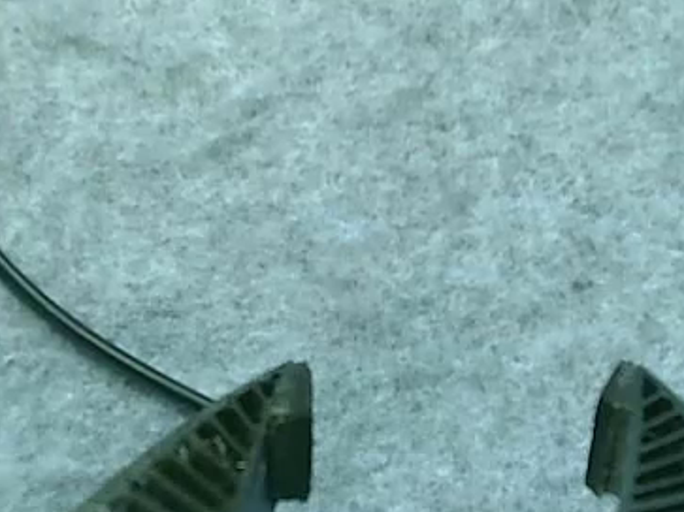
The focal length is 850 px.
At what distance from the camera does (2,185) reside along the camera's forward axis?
15.6cm

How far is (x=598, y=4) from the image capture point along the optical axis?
6.38 inches

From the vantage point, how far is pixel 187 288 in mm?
154

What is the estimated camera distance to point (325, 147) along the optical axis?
0.517ft

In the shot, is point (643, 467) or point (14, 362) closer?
point (643, 467)

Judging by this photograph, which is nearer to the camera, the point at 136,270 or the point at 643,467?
the point at 643,467

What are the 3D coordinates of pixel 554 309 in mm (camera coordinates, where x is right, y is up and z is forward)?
(39, -10, 153)

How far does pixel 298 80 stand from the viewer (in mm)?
160

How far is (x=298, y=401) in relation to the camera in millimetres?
115

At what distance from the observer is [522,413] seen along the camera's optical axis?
0.493ft

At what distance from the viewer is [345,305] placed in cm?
15.3

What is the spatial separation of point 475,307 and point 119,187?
0.068 m

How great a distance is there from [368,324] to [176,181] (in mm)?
44

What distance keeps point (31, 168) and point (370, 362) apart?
0.071 metres

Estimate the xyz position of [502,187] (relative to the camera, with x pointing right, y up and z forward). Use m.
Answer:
(0.030, 0.013, 0.157)

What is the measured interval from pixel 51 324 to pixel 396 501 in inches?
2.67

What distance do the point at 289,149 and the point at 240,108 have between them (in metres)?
0.012

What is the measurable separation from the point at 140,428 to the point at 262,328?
0.027m

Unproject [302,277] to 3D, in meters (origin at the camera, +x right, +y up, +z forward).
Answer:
(-0.007, -0.004, 0.154)

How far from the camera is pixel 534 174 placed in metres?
0.157

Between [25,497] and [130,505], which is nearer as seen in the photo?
[130,505]
